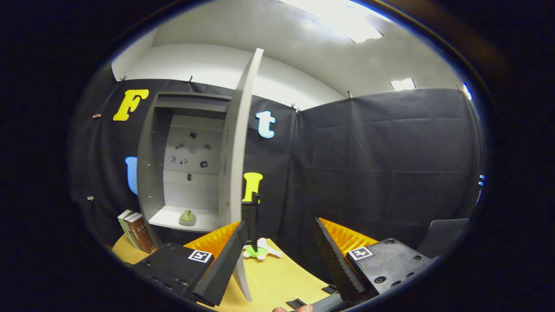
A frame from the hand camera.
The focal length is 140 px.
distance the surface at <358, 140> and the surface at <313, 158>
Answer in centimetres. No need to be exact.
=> 43 cm.
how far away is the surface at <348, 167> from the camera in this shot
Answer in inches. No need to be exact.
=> 35 in.
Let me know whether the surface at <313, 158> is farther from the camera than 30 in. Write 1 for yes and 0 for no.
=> 1
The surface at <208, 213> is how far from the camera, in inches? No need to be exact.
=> 26 in.
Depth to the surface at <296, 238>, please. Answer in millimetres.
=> 1151 mm.
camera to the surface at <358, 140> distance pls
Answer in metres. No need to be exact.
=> 0.84 m.
